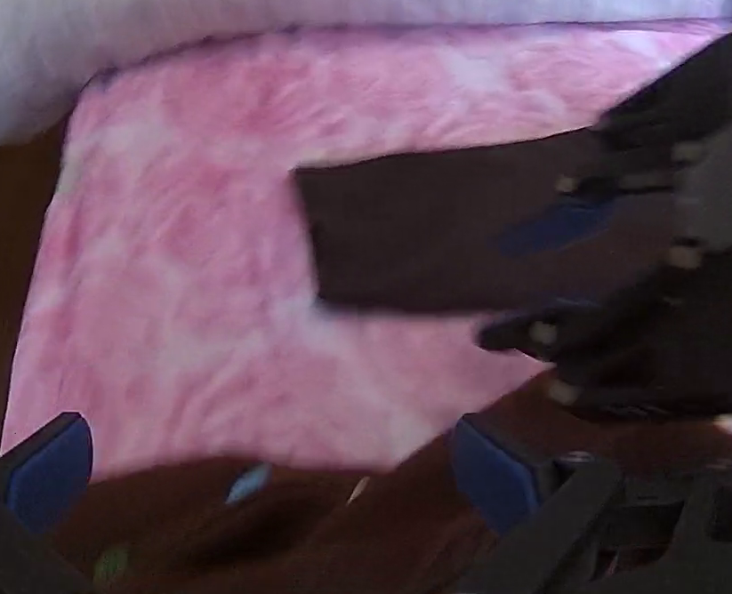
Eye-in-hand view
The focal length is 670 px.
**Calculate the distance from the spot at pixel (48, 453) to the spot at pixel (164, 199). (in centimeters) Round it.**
Approx. 30 centimeters

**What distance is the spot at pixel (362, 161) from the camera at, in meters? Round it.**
Approx. 0.40 meters

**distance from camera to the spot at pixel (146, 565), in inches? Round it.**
Approx. 9 inches

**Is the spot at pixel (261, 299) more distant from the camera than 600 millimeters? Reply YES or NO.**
NO

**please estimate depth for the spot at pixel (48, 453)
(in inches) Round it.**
Approx. 4 inches

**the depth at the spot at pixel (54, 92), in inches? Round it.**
Approx. 19 inches

